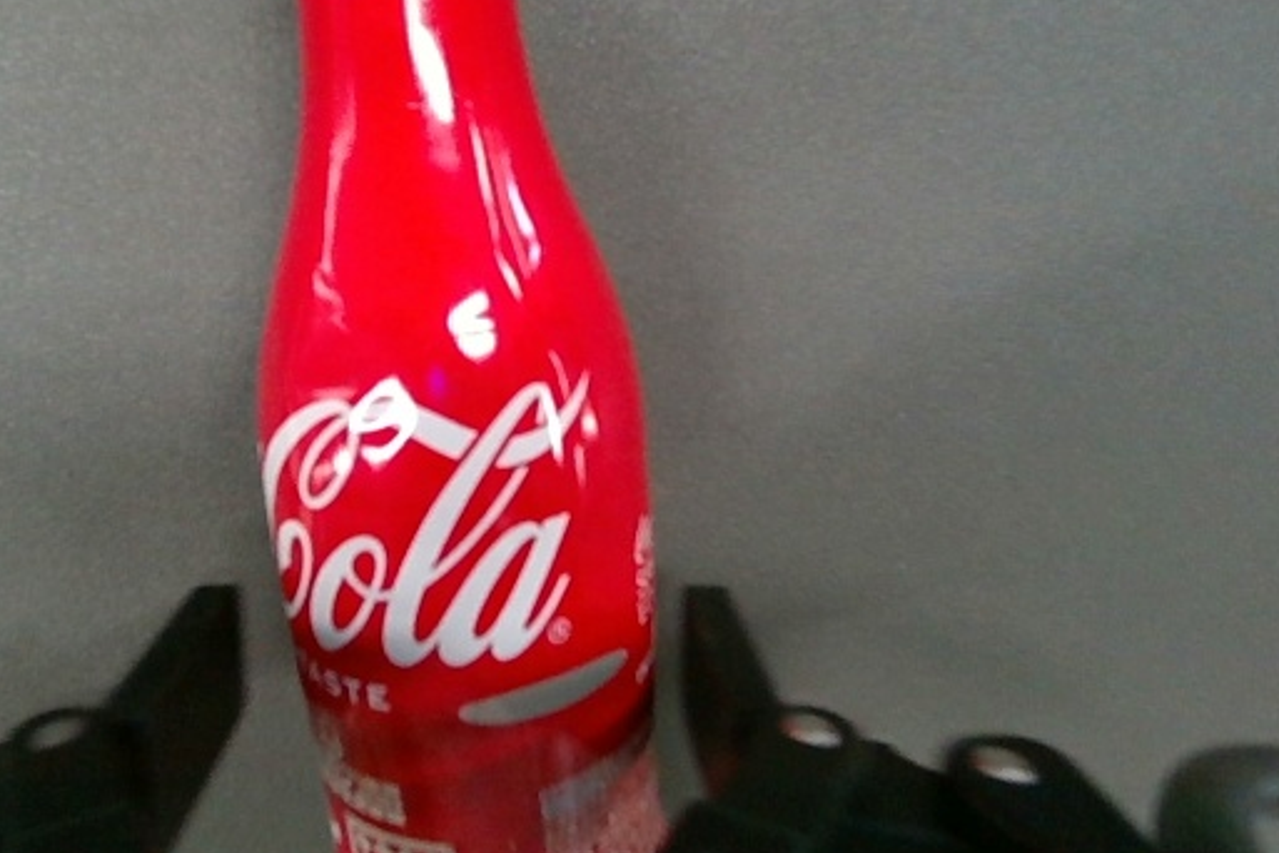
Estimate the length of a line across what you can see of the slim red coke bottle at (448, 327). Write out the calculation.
Physical size ≈ 4.4 cm
Opposite edges: (266, 336), (624, 319)
Size in the image = √((624 - 266)² + (336 - 319)²) = 358 px
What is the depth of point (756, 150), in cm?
15.1
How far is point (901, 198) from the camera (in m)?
0.154
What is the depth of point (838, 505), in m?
0.162
